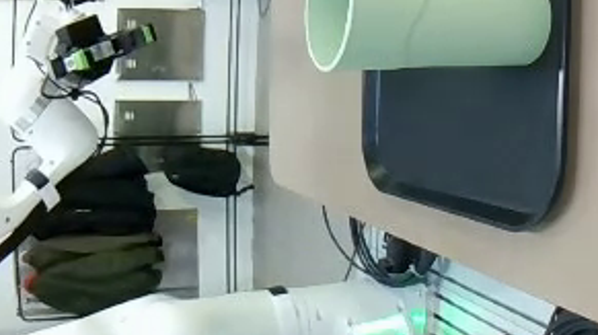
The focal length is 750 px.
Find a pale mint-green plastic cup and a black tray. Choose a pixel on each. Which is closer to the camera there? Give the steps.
Pale mint-green plastic cup: pixel (387, 9), depth: about 45.0 cm
Black tray: pixel (461, 140), depth: about 63.7 cm
Comparison: 45.0 < 63.7
Answer: pale mint-green plastic cup
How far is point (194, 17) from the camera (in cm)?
421.5
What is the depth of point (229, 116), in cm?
437.1
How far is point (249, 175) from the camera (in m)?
4.437
